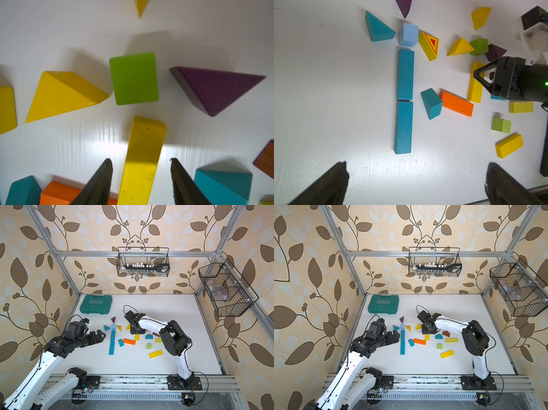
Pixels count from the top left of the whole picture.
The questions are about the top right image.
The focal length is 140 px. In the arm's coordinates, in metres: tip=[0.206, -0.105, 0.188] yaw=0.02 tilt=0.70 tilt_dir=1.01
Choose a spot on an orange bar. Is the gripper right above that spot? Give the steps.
Orange bar: pixel (456, 103)
Spot straight below the gripper: (375, 129)
Gap right in the image ≈ 0.170 m
Gap up in the image ≈ 0.044 m
Image right, in the arm's axes = (cos(yaw), sin(yaw)) = (cos(0.02), sin(0.02)) = (1.000, 0.020)
Image up, in the arm's axes = (-sin(yaw), cos(yaw)) = (-0.020, 1.000)
Move = gap right × image right + gap up × image up = 0.170 × (1.000, 0.020) + 0.044 × (-0.020, 1.000) = (0.169, 0.047) m
Target = tip + move = (0.206, -0.105) + (0.169, 0.047) = (0.375, -0.058) m
Distance to move = √(0.169² + 0.047²) = 0.175 m
Lined up (within 0.02 m)? 0.175 ≥ 0.02, so no
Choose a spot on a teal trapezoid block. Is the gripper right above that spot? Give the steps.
Teal trapezoid block: pixel (431, 103)
Spot straight below the gripper: (375, 129)
Gap right in the image ≈ 0.101 m
Gap up in the image ≈ 0.043 m
Image right, in the arm's axes = (cos(yaw), sin(yaw)) = (cos(0.02), sin(0.02)) = (1.000, 0.020)
Image up, in the arm's axes = (-sin(yaw), cos(yaw)) = (-0.020, 1.000)
Move = gap right × image right + gap up × image up = 0.101 × (1.000, 0.020) + 0.043 × (-0.020, 1.000) = (0.100, 0.045) m
Target = tip + move = (0.206, -0.105) + (0.100, 0.045) = (0.306, -0.060) m
Distance to move = √(0.100² + 0.045²) = 0.110 m
Lined up (within 0.02 m)? 0.110 ≥ 0.02, so no
